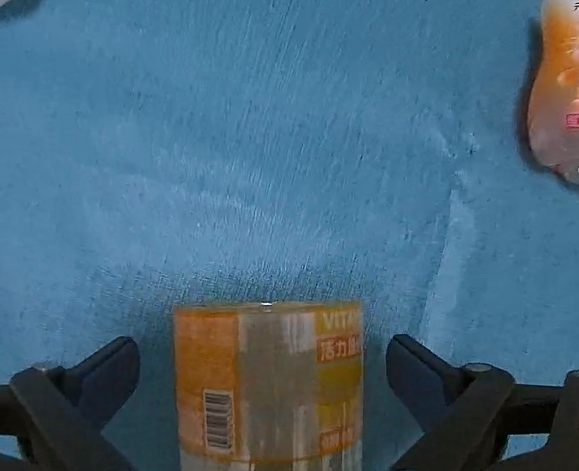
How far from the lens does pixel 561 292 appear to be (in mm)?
206

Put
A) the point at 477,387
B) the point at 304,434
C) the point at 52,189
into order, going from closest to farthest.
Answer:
the point at 477,387
the point at 304,434
the point at 52,189

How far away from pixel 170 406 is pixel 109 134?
108mm

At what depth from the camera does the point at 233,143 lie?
18.7 centimetres

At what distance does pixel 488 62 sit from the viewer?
0.212m

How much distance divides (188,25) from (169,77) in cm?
2.6

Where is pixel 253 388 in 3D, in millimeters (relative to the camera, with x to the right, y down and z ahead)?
(-9, 40, 121)

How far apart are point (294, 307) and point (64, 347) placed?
9.8 cm

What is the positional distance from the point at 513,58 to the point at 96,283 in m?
0.220

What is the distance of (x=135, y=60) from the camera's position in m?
0.184

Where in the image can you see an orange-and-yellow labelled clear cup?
[269, 388]

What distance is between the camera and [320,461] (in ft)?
0.407

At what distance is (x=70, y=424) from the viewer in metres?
0.074

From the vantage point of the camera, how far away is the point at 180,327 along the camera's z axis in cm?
13.4

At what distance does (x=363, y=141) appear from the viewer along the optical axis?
0.196 m

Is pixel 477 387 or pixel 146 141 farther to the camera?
pixel 146 141

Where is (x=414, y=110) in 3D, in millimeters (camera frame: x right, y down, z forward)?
(55, -54, 202)

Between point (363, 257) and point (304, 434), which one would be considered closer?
point (304, 434)

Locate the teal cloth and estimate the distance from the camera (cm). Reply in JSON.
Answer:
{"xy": [246, 107], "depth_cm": 19.0}
